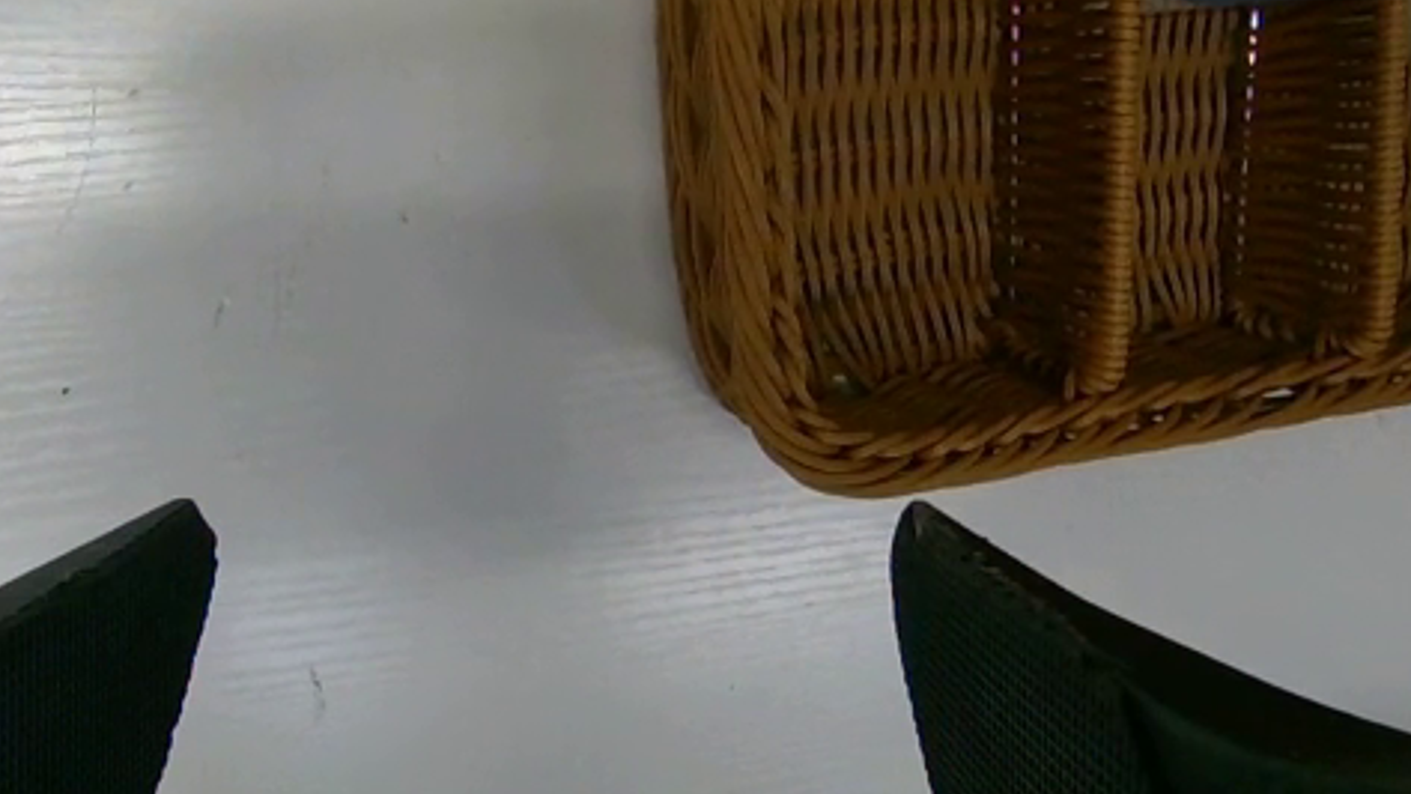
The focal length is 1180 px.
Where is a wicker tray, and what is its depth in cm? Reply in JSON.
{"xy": [1012, 225], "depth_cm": 33.1}
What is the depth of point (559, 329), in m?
0.313
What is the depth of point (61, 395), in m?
0.279
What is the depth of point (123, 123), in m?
0.271
